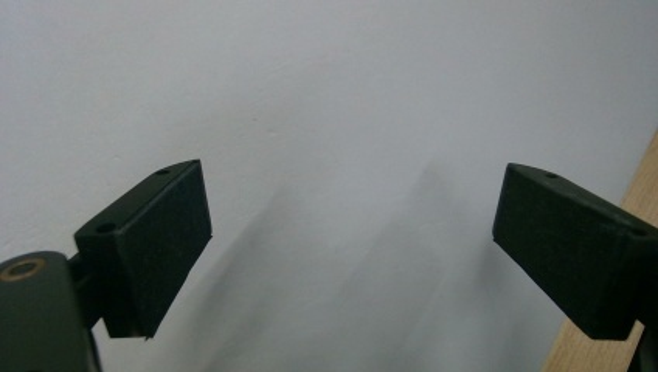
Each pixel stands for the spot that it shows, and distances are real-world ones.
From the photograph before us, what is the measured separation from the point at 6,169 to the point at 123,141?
0.148ft

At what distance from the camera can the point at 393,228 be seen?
12.2 centimetres

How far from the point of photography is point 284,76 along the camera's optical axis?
0.489 feet

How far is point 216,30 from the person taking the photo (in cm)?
16.0

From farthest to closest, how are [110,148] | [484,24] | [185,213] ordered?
[484,24] > [110,148] > [185,213]

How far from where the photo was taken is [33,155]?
135mm

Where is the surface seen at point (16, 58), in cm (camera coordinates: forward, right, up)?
(15.5, -14.5, 5.9)

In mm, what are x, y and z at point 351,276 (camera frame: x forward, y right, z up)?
(115, 8, -31)

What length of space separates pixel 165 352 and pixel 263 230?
0.161 feet

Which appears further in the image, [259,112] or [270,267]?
[259,112]

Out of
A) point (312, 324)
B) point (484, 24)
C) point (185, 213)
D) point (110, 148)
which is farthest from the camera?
point (484, 24)

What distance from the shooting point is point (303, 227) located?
0.12 metres

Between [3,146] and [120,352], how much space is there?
0.10 meters

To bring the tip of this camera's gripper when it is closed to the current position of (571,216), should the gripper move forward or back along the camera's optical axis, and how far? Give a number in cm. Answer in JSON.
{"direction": "back", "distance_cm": 4.1}

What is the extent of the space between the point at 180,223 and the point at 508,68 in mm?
148

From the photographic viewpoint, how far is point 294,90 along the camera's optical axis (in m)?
0.15

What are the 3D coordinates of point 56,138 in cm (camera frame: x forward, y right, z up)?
(13.8, -11.2, 2.0)

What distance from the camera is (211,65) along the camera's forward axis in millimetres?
152

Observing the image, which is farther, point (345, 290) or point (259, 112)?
point (259, 112)

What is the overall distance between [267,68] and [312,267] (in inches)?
3.55

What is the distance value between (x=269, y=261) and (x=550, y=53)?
6.05 inches

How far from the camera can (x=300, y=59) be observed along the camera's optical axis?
0.500 feet

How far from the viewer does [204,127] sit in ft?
0.46

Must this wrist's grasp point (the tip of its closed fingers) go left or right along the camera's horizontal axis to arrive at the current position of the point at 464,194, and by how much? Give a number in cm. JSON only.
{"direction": "right", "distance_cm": 4.1}

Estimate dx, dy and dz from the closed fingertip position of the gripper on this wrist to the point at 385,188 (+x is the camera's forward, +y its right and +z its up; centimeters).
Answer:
(1.6, 1.2, 0.1)

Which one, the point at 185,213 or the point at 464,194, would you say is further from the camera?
the point at 464,194

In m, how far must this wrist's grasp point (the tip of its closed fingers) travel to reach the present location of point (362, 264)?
0.03
